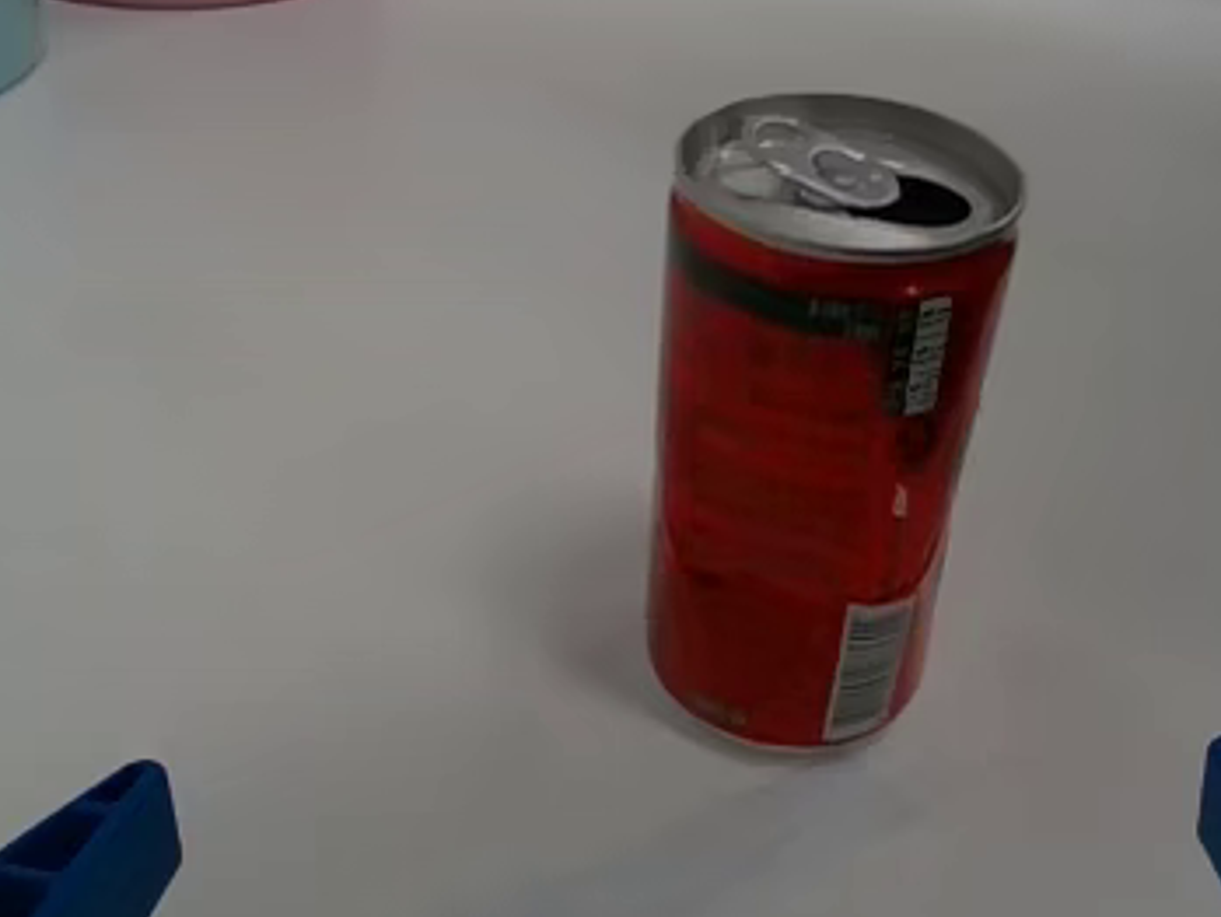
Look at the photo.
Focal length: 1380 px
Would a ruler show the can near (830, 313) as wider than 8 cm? no
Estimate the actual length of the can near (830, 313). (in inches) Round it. Roughly 4 in.
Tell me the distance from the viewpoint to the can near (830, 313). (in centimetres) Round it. Close to 19 cm.
